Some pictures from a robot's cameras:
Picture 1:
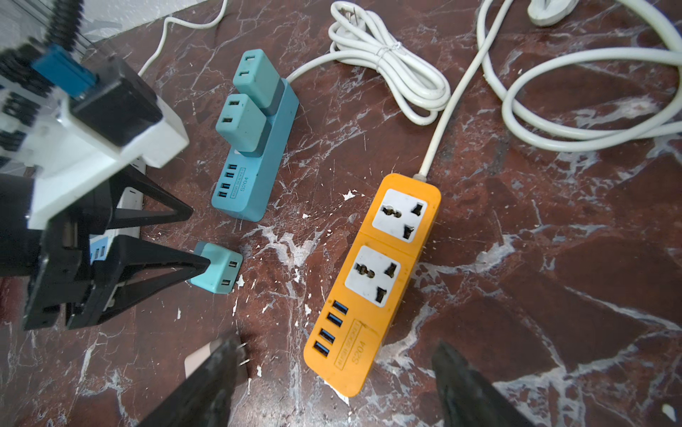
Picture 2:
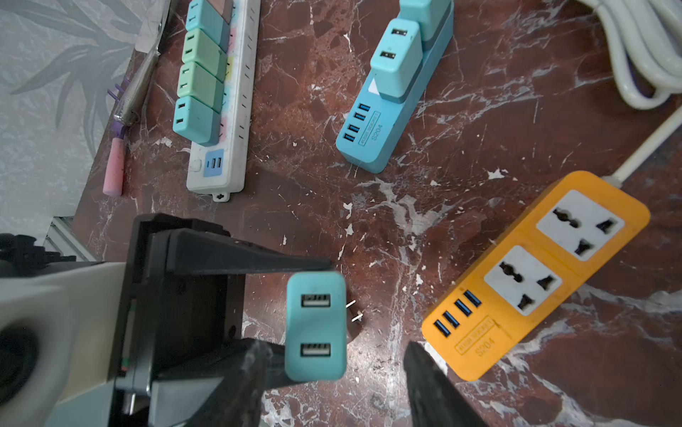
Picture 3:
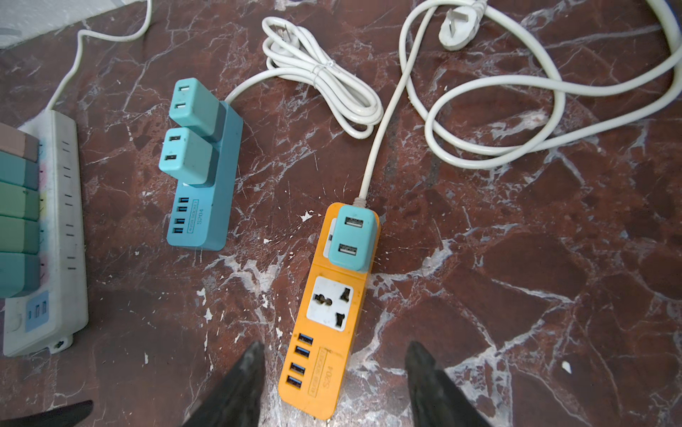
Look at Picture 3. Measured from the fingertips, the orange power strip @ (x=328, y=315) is 109 mm away.
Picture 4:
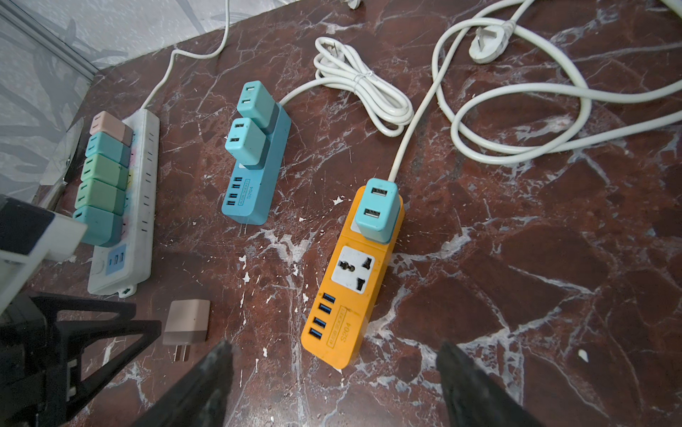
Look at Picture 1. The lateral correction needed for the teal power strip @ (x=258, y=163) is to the left.
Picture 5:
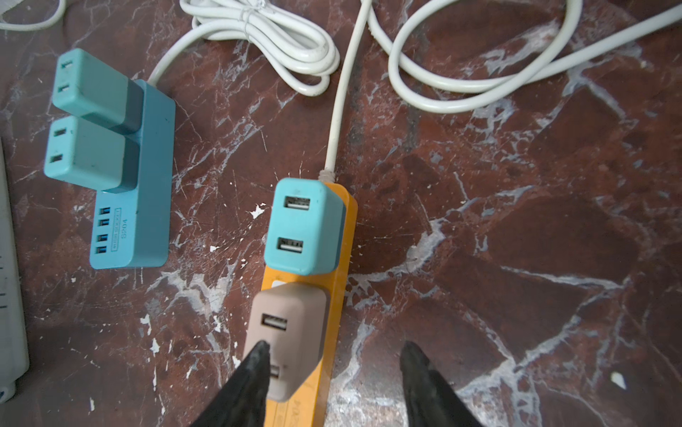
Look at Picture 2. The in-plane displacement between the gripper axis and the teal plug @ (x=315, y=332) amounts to 8 mm to the left and 4 mm up.
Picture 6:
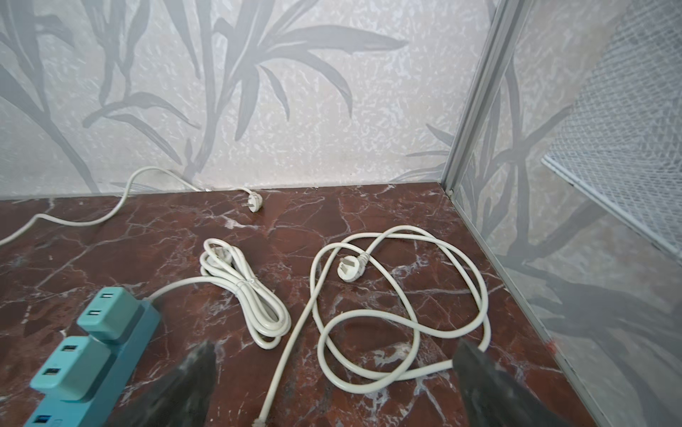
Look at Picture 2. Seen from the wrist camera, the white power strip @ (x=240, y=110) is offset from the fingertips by 127 mm to the left.
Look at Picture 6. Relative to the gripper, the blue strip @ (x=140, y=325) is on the left.
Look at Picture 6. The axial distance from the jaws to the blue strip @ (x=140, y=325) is 138 mm.
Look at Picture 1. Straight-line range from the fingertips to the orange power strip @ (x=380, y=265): 99 mm.
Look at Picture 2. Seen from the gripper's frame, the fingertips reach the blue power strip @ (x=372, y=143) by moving 36 mm to the right, 42 mm up and 173 mm forward.
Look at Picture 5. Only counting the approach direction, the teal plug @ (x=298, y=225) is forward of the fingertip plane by 33 mm.
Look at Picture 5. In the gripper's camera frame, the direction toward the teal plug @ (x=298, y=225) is up.
